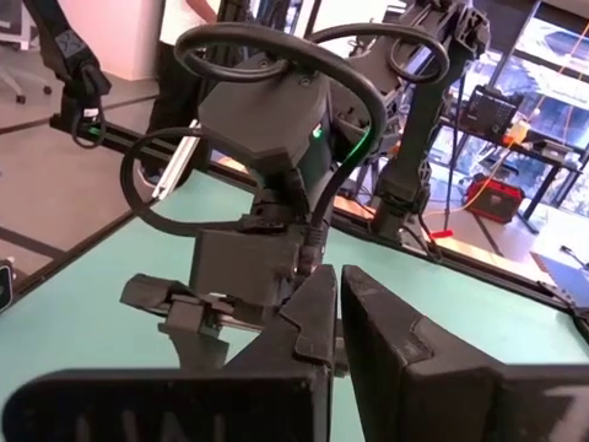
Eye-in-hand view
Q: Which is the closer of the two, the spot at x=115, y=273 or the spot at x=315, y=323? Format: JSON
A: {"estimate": "spot at x=315, y=323"}
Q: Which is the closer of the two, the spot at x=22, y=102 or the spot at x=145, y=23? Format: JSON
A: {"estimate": "spot at x=22, y=102"}
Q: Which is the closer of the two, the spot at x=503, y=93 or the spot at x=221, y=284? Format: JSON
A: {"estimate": "spot at x=221, y=284"}
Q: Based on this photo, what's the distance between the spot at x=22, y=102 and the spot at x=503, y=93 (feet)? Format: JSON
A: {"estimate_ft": 12.3}
